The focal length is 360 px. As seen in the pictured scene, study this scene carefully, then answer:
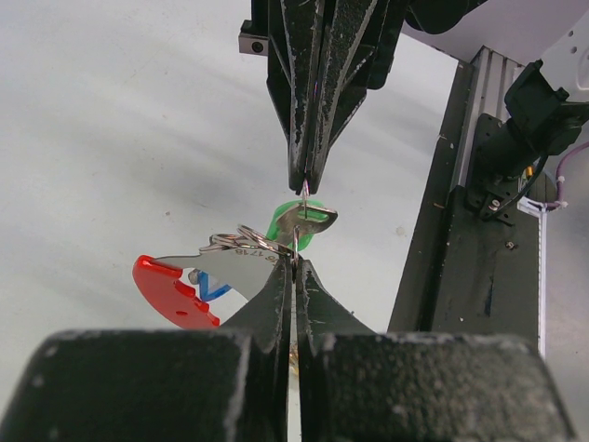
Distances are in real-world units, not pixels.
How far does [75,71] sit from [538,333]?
0.608 m

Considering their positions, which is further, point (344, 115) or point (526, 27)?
point (526, 27)

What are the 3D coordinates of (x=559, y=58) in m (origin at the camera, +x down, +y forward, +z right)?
(-0.169, 0.374, 0.276)

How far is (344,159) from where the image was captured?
45.9cm

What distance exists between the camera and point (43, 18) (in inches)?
18.36

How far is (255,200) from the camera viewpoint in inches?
15.60

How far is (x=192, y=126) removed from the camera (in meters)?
0.430

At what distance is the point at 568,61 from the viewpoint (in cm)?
36.6

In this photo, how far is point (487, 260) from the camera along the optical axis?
423 millimetres

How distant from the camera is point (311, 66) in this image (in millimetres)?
134

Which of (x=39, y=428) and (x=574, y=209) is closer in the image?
(x=39, y=428)

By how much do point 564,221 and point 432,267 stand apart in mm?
231

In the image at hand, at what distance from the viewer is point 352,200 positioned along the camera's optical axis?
1.406 ft

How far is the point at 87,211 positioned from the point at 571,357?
0.521 meters

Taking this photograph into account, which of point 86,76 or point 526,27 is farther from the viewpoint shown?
point 526,27

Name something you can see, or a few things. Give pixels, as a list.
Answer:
- green key (306, 238)
- keyring (241, 245)

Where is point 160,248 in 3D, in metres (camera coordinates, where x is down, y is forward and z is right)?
(0.027, 0.346, -0.127)

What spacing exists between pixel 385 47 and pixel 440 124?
41.1 centimetres
